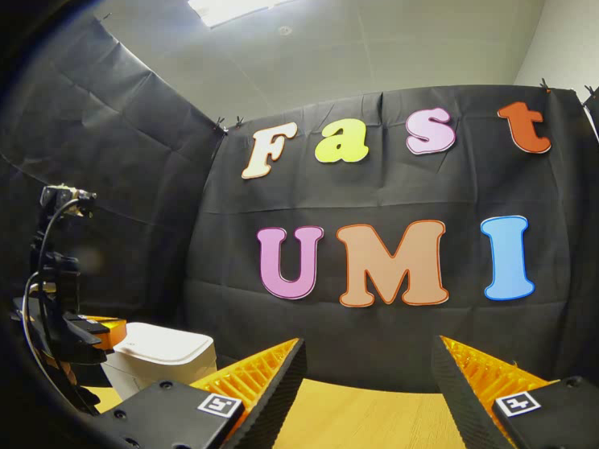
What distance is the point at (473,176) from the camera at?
Roughly 73.5 cm.
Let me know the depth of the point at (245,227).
It's 119.0 cm away.
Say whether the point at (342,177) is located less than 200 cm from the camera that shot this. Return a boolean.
True
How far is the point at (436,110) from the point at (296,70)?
Approximately 194.1 cm.
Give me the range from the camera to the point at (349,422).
Approximately 50.2 cm.
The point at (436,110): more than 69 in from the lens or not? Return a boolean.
False
